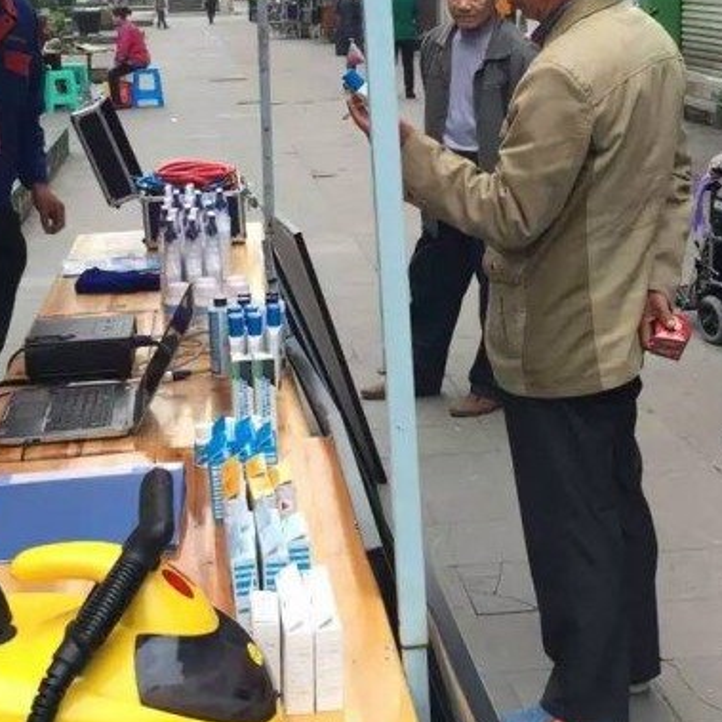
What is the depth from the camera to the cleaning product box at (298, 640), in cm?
184.2
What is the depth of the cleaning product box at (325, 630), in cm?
185.5
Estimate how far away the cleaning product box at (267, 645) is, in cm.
183.0
